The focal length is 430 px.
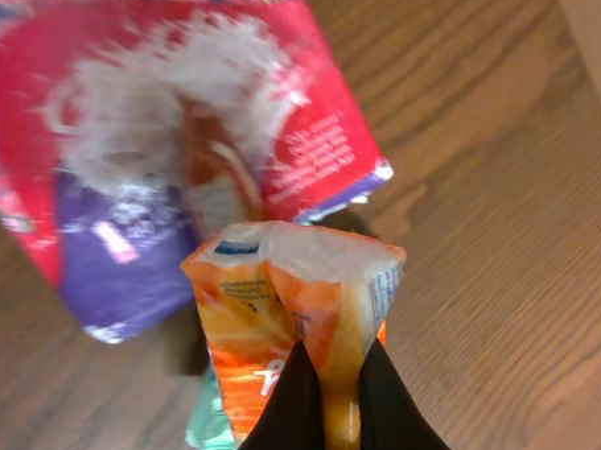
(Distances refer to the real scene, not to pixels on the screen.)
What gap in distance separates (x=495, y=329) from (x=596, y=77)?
192mm

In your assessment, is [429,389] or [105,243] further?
[429,389]

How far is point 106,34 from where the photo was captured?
0.465 feet

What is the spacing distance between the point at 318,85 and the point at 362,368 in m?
0.118

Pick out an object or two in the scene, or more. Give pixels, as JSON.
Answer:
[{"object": "green packet", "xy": [208, 425]}, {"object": "orange plastic snack packet", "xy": [293, 312]}]

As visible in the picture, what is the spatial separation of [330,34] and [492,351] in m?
0.219

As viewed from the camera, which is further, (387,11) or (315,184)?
(387,11)

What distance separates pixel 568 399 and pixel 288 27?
0.316 meters

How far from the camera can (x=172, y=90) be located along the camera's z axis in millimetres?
149

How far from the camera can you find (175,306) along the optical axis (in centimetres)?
15.9

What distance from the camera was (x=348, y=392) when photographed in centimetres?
7.8

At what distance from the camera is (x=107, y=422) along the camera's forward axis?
0.664 ft

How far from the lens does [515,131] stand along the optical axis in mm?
269

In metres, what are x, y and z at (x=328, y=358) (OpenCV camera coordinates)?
(0.005, 0.024, 0.079)

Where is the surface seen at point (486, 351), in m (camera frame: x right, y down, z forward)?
(0.121, 0.082, 0.271)

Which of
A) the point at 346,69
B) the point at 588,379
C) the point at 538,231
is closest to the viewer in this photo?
the point at 346,69

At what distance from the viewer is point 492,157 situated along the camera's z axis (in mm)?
264

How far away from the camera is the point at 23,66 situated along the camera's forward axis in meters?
0.135
